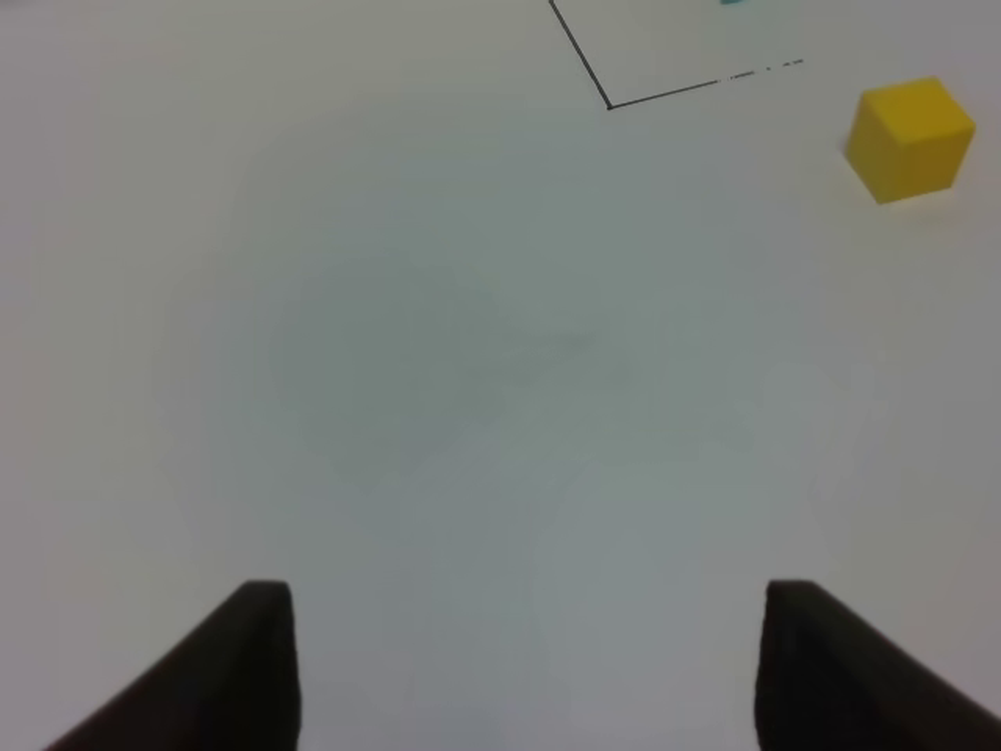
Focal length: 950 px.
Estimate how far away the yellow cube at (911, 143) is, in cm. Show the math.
Actual span ≈ 5.4 cm
Opposite edges: (898, 85), (922, 192)
Apparent span = √((922 - 898)² + (192 - 85)²) = 110 px
Distance from the camera = focal length · actual span / apparent span = 950 · 5.4 / 110 = 46.6 cm
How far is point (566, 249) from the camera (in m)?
0.472
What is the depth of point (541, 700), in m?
0.346
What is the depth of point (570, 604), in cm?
36.7
